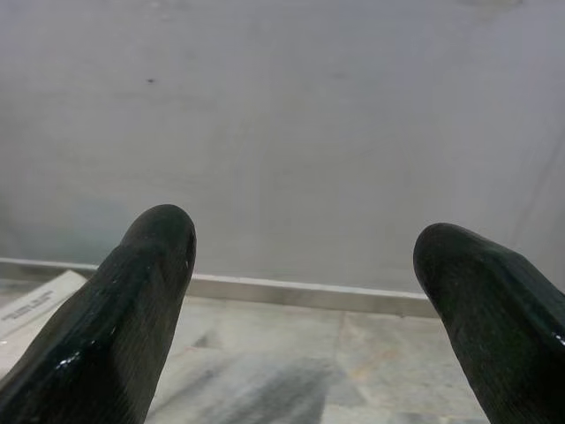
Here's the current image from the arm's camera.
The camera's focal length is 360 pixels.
The range offset of the surface at column 279, row 283 beyond the surface at column 182, row 261 is 908 mm.
The estimated distance from the surface at column 182, row 261 to the surface at column 7, row 149 is 1007 mm.
Judging by eye, the surface at column 131, row 155 is 831 mm from the camera.
The surface at column 518, row 264 is at a depth of 70 mm.
